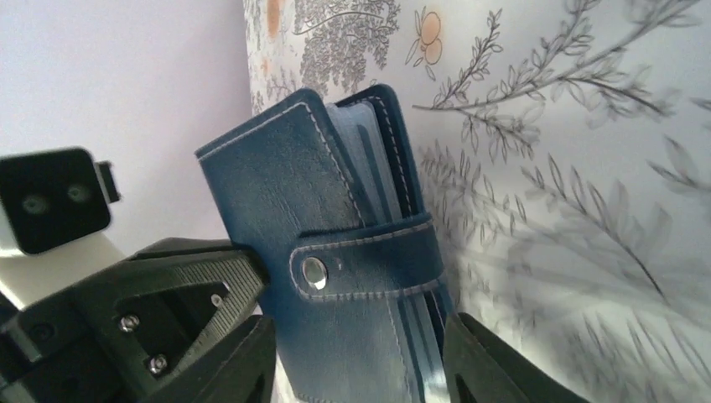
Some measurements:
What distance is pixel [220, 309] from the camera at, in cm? 14.4 centimeters
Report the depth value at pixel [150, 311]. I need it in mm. 153 millimeters
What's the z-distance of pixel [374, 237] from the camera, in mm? 99 millimeters
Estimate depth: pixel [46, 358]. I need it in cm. 13.6 centimeters
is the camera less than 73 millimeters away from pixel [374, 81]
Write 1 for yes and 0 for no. 0
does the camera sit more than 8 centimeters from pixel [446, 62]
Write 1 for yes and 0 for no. 1
